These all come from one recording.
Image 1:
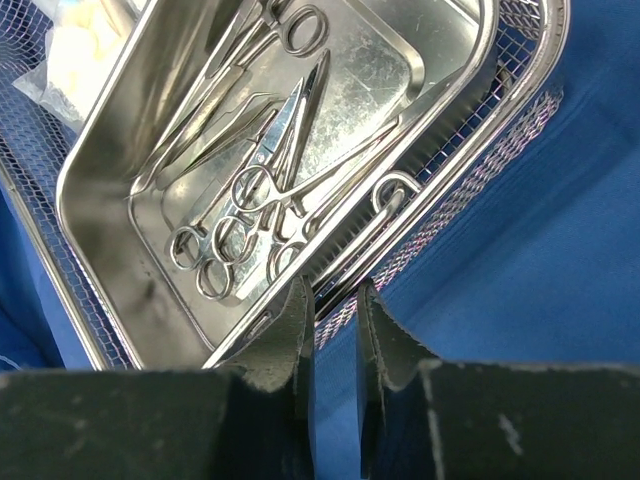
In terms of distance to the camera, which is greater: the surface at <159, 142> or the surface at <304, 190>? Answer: The surface at <159, 142>.
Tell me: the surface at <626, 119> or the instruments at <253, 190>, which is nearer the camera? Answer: The surface at <626, 119>.
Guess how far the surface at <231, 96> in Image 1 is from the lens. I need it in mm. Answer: About 246 millimetres.
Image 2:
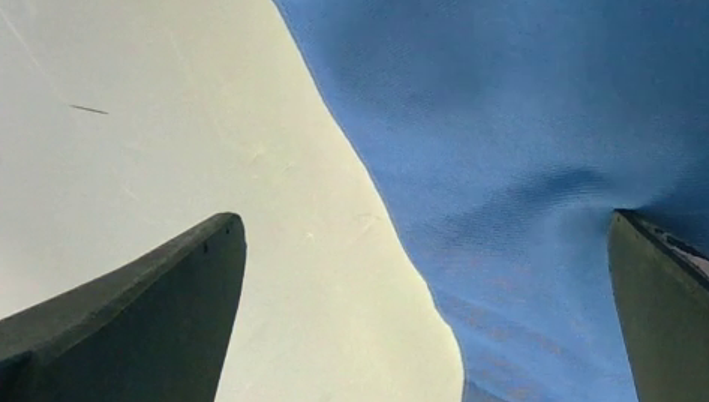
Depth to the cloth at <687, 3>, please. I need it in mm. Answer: About 89 millimetres.
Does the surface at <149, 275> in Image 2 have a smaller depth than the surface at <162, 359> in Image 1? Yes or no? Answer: Yes.
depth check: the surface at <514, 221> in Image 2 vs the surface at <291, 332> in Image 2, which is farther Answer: The surface at <291, 332> in Image 2.
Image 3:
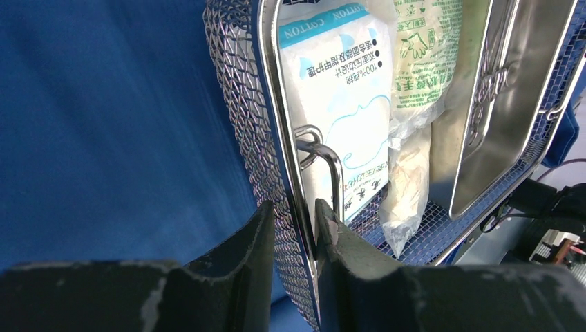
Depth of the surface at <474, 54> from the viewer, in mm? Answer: About 212 millimetres.
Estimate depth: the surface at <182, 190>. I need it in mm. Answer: About 161 millimetres.
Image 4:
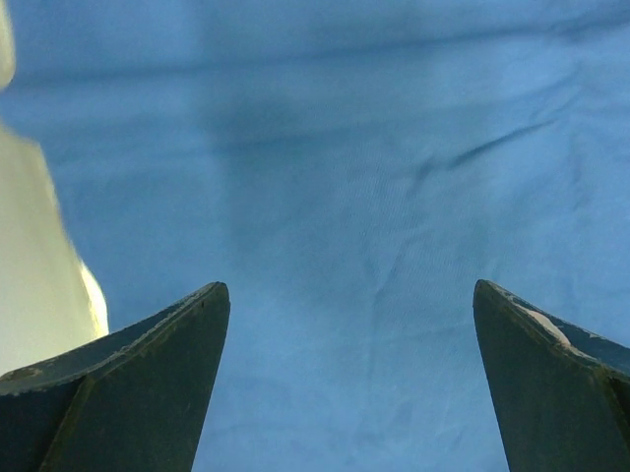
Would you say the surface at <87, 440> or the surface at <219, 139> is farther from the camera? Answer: The surface at <219, 139>.
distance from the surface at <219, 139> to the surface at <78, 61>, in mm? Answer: About 88 millimetres.
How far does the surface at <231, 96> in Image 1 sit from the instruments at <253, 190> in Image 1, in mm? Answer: About 57 millimetres.
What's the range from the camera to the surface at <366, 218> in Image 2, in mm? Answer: About 294 millimetres.
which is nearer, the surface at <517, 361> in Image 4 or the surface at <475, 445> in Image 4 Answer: The surface at <517, 361> in Image 4.
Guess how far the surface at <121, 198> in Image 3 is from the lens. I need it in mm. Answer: About 143 millimetres.
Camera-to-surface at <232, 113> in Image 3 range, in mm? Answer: About 142 millimetres.
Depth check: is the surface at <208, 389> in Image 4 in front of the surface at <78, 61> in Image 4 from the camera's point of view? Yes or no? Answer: Yes.
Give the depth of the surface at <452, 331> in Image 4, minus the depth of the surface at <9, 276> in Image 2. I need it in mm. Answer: 58 millimetres.
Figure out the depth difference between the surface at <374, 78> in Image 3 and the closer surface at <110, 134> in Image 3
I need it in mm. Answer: About 23 millimetres.
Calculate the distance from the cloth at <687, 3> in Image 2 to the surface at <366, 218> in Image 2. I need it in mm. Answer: About 213 millimetres.
